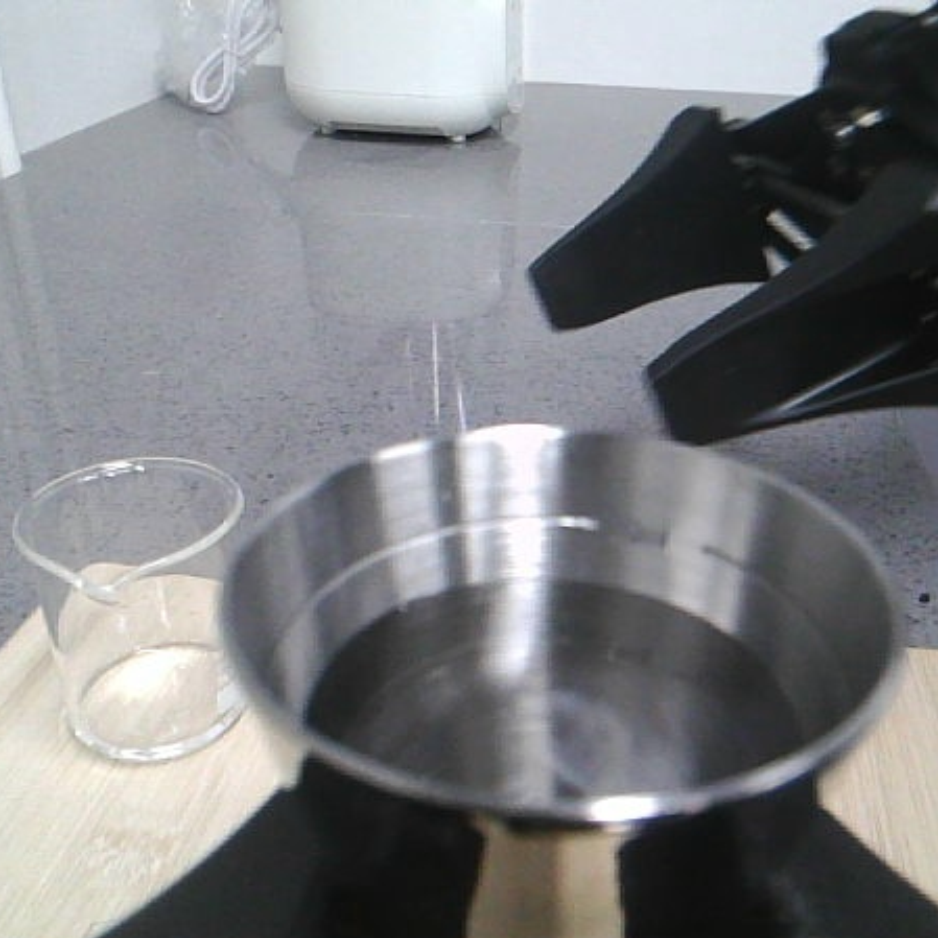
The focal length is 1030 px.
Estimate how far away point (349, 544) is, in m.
0.114
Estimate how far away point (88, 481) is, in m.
0.258
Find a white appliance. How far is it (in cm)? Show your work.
Pixel: (431, 67)
Endpoints: (285, 69), (519, 69)
Apparent size = 519 - 285 = 234 px
True size ≈ 20.9 cm
Distance = focal length · true size / apparent size = 1030 · 20.9 / 234 = 92.0 cm
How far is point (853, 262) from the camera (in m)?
0.213
